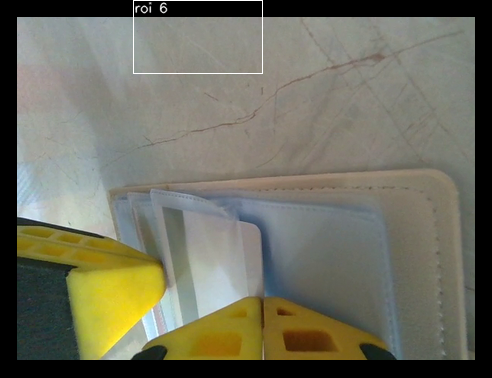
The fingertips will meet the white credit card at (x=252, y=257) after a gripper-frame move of 0.3cm left, 1.4cm up and 1.0cm forward.
